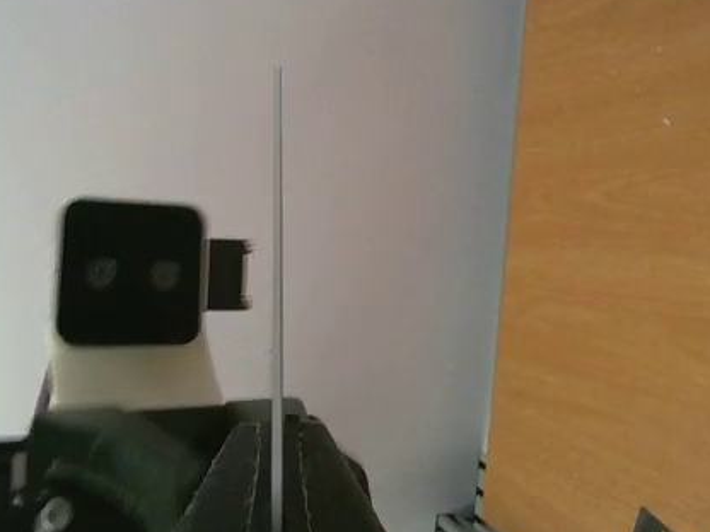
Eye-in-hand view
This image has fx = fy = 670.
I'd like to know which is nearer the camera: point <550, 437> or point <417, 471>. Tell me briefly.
It looks like point <550, 437> is nearer.
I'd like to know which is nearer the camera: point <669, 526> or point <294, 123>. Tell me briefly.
It looks like point <669, 526> is nearer.
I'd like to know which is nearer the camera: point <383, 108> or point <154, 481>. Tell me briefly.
It looks like point <154, 481> is nearer.
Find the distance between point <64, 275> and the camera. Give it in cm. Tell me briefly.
About 17.4 cm from the camera.
